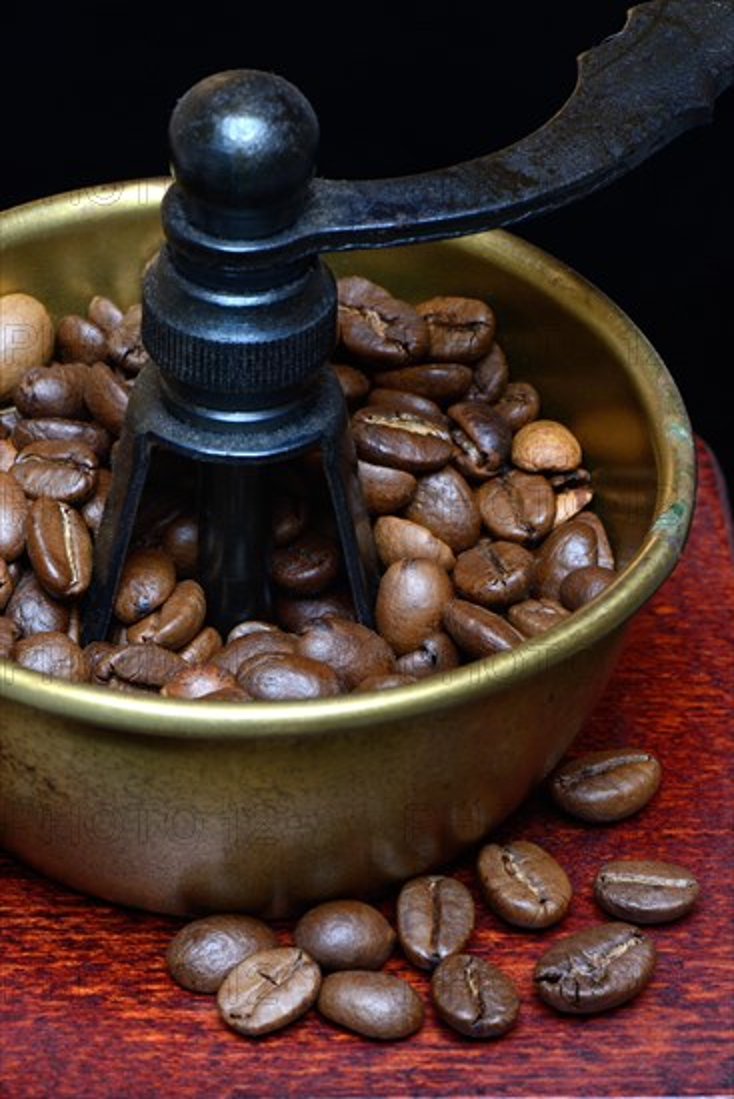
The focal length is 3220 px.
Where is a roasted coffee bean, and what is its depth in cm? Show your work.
Pixel: (595, 968)
Opposite edges: (537, 990), (655, 948)
Size in pixels = sqrt((655 - 537)^2 + (990 - 948)^2) = 125 px
Actual size ≈ 1.1 cm
Distance = focal length * actual size / size in pixels = 3220 * 1.1 / 125 = 28.3 cm
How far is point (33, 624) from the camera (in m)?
0.311
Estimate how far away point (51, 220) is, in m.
0.335
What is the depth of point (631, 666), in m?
0.337
